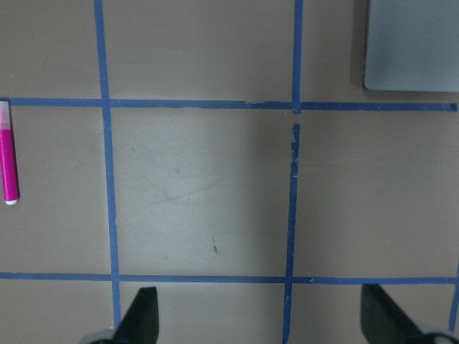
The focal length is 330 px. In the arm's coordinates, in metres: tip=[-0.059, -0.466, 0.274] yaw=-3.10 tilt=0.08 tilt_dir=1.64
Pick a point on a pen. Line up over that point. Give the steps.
Pen: at (7, 150)
Where the gripper would land: (240, 176)
Error right in the image: about -0.297 m
Error up in the image: about 0.038 m
Image right, in the arm's axes = (cos(yaw), sin(yaw)) = (cos(-3.10), sin(-3.10)) = (-0.999, -0.042)
Image up, in the arm's axes = (-sin(yaw), cos(yaw)) = (0.042, -0.999)
Move = error right * image right + error up * image up = -0.297 * (-0.999, -0.042) + 0.038 * (0.042, -0.999) = (0.298, -0.025) m
Target = tip + move = (-0.059, -0.466) + (0.298, -0.025) = (0.239, -0.491) m
Distance to move = sqrt(0.298^2 + (-0.025)^2) = 0.299 m
Lined up to begin with (within 0.02 m)? 0.299 >= 0.02, so no
